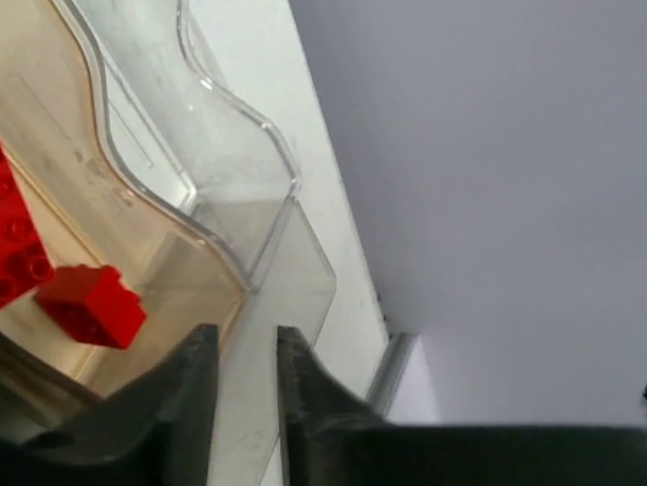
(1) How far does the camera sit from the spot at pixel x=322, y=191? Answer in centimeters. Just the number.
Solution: 46.4
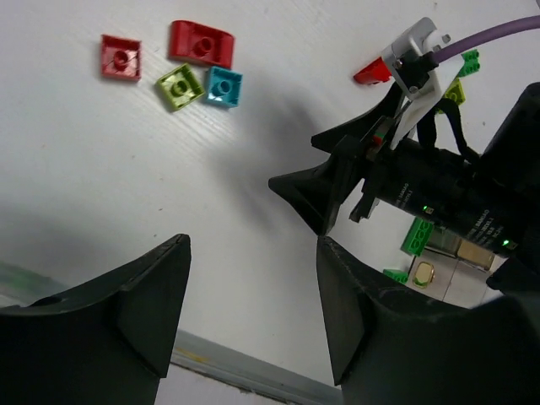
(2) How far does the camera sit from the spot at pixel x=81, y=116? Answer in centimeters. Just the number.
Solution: 29.5
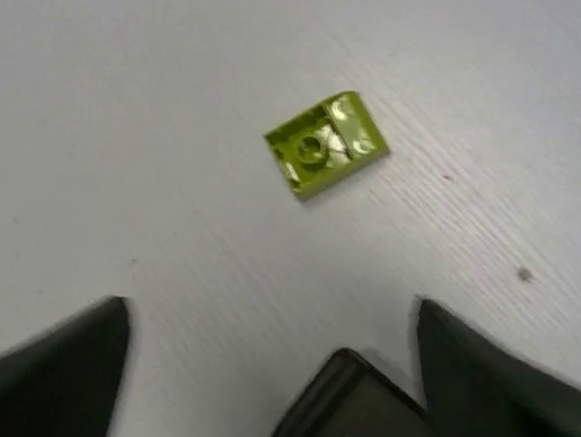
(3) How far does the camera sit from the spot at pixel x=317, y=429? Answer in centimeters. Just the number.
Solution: 28.3
